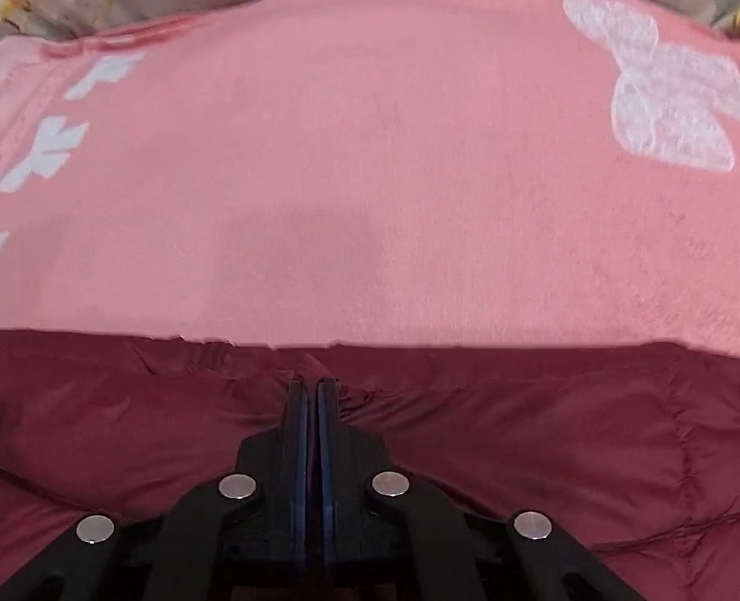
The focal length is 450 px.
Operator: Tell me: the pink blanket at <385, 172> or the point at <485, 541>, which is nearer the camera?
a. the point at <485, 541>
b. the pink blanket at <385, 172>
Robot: a
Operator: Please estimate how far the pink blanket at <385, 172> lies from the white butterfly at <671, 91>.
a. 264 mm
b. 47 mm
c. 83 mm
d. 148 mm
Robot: a
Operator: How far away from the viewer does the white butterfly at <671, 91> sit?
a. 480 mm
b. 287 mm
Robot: b
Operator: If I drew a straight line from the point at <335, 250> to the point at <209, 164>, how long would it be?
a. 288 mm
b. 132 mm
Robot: b
